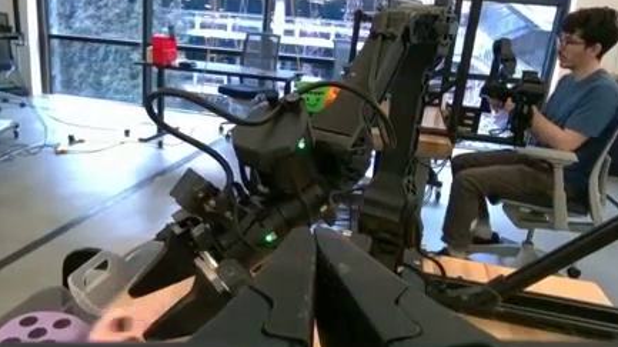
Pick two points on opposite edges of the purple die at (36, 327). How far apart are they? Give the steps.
Physical size ≈ 8.0 cm
Opposite edges: (0, 328), (87, 326)
Size in the image = √((87 − 0)² + (328 − 326)²) = 87 px
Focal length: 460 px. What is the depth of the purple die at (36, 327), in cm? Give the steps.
Depth = focal length × physical size / size in the image = 460 × 8.0 / 87 = 42.3 cm
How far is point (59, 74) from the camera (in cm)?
554.5
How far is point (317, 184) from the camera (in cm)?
43.6
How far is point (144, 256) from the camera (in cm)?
69.8
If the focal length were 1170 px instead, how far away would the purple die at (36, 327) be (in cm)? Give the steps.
Depth = focal length × physical size / size in the image = 1170 × 8.0 / 87 = 107.6 cm
